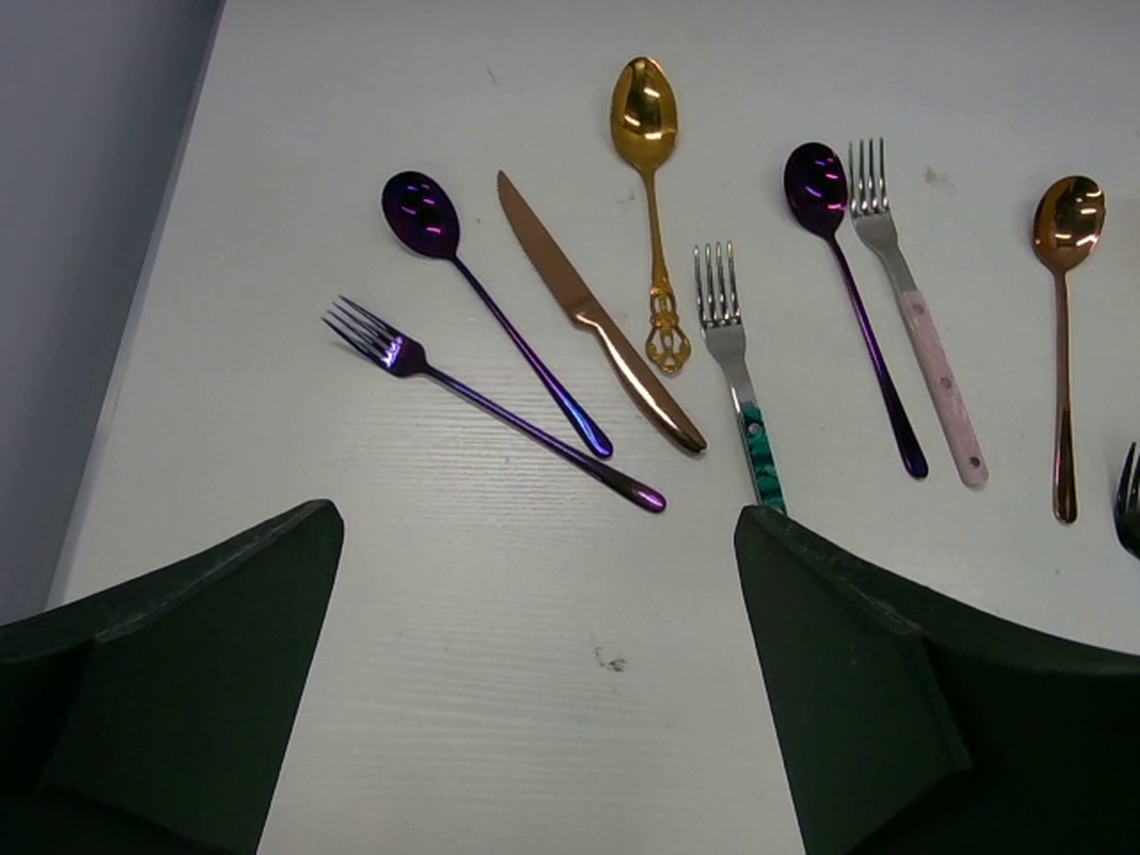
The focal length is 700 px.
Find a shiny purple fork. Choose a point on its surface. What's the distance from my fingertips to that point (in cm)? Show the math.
Where the fingertips would meet: pixel (536, 518), depth ≈ 14.9 cm
Shiny purple fork: pixel (374, 339), depth ≈ 39.3 cm
Forward = object depth − fingertip depth = 39.3 − 14.9 = 24.4 cm
Right of the fingertips ≈ -10.0 cm
Down from the fingertips ≈ -7.3 cm
Total distance = √(forward² + right² + down²) = √(24.4² + (-10.0)² + (-7.3)²) = 27.4 cm
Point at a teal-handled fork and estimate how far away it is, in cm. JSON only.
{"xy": [718, 307], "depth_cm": 40.3}
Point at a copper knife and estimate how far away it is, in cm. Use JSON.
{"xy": [579, 303], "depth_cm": 40.2}
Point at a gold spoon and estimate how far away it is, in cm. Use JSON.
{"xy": [643, 111], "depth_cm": 42.0}
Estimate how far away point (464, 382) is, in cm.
39.2
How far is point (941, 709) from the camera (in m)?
0.070
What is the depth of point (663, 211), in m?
0.425
